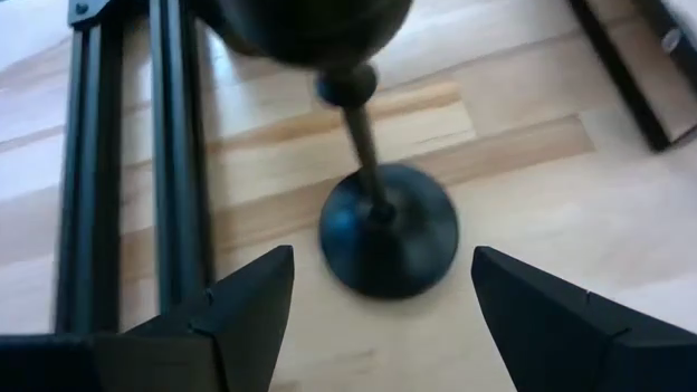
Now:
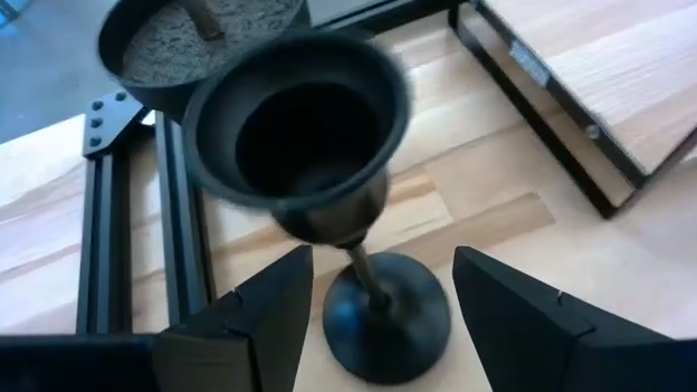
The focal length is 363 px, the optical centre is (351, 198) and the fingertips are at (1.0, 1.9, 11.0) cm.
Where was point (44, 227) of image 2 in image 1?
[31, 101]
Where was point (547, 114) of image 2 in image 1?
[613, 22]
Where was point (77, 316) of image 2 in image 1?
[60, 204]
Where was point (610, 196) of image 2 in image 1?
[667, 127]
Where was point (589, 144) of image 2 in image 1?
[661, 59]
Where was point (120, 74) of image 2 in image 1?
out of view
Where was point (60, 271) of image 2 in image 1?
[43, 152]
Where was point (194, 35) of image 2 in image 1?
out of view
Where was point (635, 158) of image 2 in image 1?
out of view
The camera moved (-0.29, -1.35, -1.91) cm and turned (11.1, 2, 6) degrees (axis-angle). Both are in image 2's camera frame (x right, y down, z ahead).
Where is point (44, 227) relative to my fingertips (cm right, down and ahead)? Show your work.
Match in image 1: (31, 101)
Lens distortion: small
With the camera's turn undone = (31, 101) rotated by (-11.1, -2, -6) degrees = (11, 206)
Shift in x = 11 − 44 = -33 px
Pixels from centre = 11 − 351 = -340 px
Depth = (focal length × move right − pixels from centre × move ahead) ÷ shift = (363 × (-0.29) − (-340) × (-1.91)) ÷ (-33) = (-105.27 − 649.4) ÷ (-33) = -754.67 ÷ (-33) = 22.9 cm
Right of the camera ≈ -19.7 cm
Down from the camera ≈ 1.8 cm
Offset = (right, down, depth) − fingertips = (-19.7, 1.8, 22.9) − (1.0, 1.9, 11.0) = (-20.7, -0.1, 11.9) cm
Would the fingertips close on that exact spot? no
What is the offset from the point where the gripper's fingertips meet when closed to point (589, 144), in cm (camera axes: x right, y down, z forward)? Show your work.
Match in image 1: (661, 59)
Lens distortion: small
With the camera's turn undone = (661, 59) rotated by (-11.1, -2, -6) degrees = (611, 110)
Shift in y = 110 − 144 = -34 px
Pixels from centre = 110 − 198 = -88 px
Depth = (focal length × move down − pixels from centre × move ahead) ÷ shift = (363 × (-1.35) − (-88) × (-1.91)) ÷ (-34) = (-490.05 − 168.08) ÷ (-34) = -658.13 ÷ (-34) = 19.4 cm
Right of the camera ≈ 12.9 cm
Down from the camera ≈ -2.9 cm
Offset = (right, down, depth) − fingertips = (12.9, -2.9, 19.4) − (1.0, 1.9, 11.0) = (11.9, -4.8, 8.4) cm
Would the fingertips close on that exact spot? no
